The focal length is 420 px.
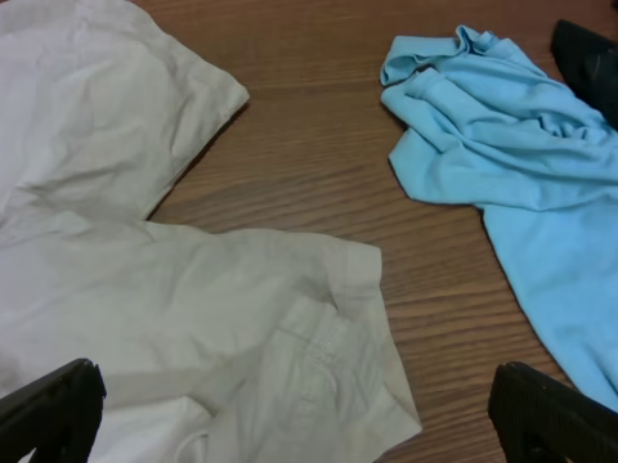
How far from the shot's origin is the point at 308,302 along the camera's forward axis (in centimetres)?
31.7

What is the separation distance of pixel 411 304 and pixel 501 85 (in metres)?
0.219

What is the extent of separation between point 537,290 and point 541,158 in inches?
4.27

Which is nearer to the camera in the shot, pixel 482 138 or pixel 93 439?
pixel 93 439

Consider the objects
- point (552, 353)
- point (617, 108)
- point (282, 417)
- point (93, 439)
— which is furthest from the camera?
point (617, 108)

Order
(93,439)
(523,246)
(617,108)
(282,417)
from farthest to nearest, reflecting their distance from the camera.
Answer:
(617,108) > (523,246) > (282,417) > (93,439)

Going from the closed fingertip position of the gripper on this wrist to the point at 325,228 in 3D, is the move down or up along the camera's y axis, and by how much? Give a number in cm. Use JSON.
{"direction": "up", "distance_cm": 3.7}

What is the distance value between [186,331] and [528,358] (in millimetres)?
255

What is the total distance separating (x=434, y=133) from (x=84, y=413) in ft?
1.120

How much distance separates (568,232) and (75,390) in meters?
0.375

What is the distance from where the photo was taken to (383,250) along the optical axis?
337 millimetres

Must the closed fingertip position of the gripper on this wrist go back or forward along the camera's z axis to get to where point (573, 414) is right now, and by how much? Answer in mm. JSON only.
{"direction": "back", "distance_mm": 25}

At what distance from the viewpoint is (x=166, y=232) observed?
0.328m

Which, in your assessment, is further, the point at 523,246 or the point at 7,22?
the point at 7,22

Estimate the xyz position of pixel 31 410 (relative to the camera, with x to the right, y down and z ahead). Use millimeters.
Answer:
(-47, 31, 69)

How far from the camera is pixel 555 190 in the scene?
1.157ft

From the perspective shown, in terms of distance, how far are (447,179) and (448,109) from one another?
0.064 meters

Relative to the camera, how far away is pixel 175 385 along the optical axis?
0.288m

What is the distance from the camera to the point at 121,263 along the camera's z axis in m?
0.316

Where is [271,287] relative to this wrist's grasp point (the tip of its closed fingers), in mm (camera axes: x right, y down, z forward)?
(-26, 8, 224)

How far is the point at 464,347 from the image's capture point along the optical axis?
0.314m

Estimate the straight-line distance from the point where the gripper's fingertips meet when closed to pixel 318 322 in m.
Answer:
0.220

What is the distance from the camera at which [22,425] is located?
0.219 feet

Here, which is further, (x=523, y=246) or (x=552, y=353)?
(x=523, y=246)

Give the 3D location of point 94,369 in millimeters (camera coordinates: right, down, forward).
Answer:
(-48, 31, 92)

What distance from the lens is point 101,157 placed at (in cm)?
34.7

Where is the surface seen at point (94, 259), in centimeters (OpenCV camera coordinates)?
(-16.5, 2.1, 31.5)
